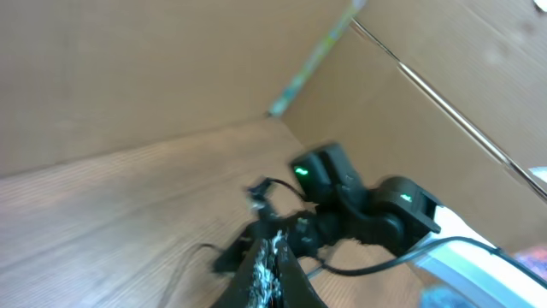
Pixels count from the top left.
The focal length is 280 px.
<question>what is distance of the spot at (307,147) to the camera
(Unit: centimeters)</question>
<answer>Somewhere near 108.2 centimeters.</answer>
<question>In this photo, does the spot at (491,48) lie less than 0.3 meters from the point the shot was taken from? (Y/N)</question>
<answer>N.</answer>
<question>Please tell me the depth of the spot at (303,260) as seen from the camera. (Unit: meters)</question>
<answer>I'd estimate 0.731 meters.</answer>
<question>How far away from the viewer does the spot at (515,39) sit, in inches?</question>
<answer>It's 25.7 inches away.</answer>
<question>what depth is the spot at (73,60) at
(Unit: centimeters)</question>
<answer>42.2 centimeters from the camera.</answer>
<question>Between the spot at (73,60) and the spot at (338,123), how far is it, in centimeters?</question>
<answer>Best guess: 77.4 centimeters.</answer>
